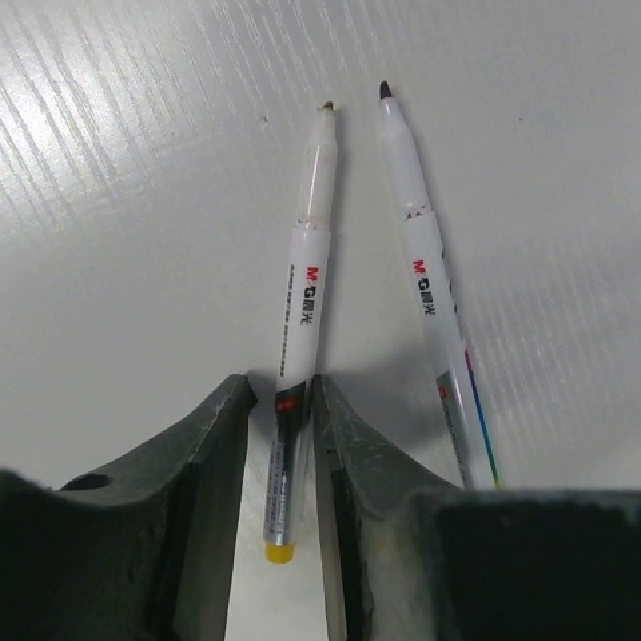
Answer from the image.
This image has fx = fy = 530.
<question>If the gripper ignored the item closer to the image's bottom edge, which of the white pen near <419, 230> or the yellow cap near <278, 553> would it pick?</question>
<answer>the white pen</answer>
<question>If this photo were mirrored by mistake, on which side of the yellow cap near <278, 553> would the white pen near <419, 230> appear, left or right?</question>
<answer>left</answer>
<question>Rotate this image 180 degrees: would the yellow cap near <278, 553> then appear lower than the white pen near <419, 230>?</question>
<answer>no</answer>
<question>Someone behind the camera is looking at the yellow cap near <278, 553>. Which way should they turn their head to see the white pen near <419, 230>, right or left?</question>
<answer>right</answer>
